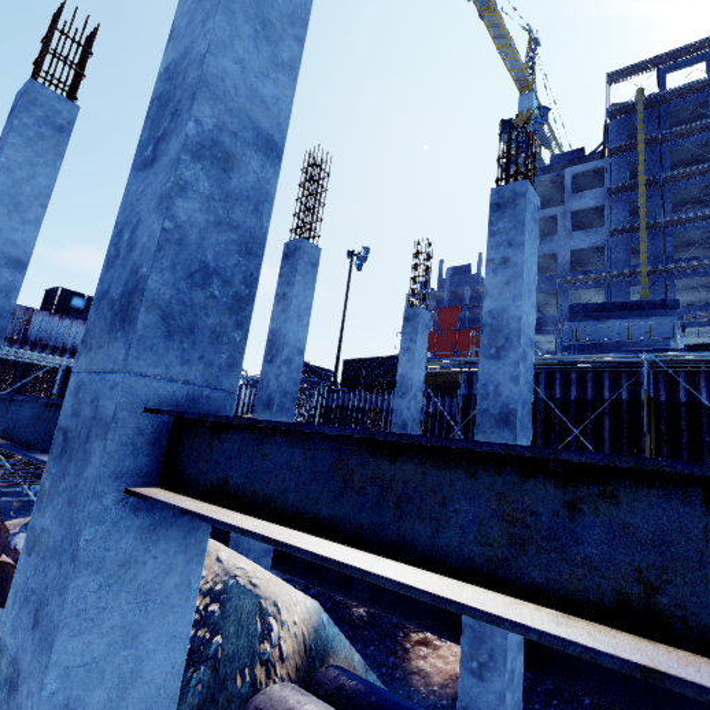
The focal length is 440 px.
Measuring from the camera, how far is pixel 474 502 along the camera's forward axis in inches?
46.1

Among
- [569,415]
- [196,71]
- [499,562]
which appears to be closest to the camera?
[499,562]

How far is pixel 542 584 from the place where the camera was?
1025 millimetres

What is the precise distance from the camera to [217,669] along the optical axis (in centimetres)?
405

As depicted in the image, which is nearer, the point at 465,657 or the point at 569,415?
the point at 465,657

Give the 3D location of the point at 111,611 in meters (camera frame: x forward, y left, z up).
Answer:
(2.03, 1.04, -1.10)

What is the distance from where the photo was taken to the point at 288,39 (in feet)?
9.30

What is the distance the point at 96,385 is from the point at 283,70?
221 centimetres

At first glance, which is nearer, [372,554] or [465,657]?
[372,554]

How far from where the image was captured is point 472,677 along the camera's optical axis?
18.1 ft

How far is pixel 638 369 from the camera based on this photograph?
12.9 meters

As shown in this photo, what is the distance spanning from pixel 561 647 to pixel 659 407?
14.5 metres

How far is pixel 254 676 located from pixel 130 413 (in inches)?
131

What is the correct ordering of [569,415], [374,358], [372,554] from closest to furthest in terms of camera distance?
[372,554], [569,415], [374,358]

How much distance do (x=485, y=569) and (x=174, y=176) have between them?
222 centimetres

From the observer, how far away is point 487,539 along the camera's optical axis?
3.70 feet

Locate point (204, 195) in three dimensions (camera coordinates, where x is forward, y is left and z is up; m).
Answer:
(2.37, 0.79, 0.86)

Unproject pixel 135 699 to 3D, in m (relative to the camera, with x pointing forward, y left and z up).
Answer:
(2.10, 0.96, -1.52)

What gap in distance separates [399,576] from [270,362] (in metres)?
8.50

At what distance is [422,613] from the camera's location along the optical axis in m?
8.18

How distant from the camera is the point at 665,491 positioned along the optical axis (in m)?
0.91

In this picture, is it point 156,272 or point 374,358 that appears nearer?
point 156,272

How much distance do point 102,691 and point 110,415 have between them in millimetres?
1147
